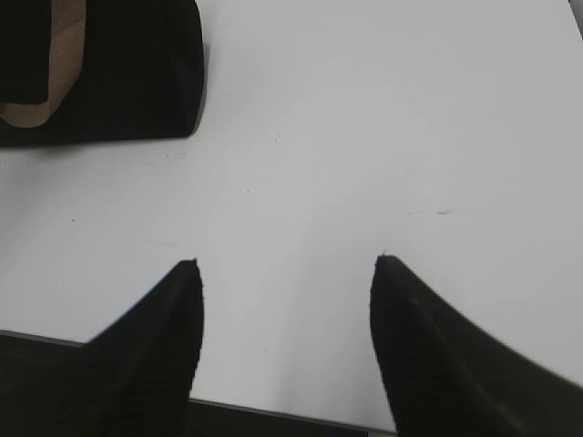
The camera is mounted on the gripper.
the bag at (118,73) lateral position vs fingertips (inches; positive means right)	-5.6
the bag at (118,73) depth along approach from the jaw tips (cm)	30.7
